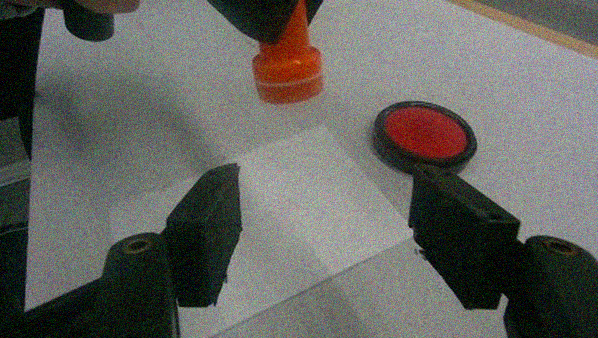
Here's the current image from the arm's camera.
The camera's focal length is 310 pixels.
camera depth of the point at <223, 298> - 0.144 metres
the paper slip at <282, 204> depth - 0.182 metres
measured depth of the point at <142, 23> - 0.348 metres
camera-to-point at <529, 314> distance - 0.061 metres
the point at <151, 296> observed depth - 0.052 metres
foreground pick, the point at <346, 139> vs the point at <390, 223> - The point at <390, 223>
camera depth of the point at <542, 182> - 0.197 metres
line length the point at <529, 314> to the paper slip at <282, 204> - 0.133 metres
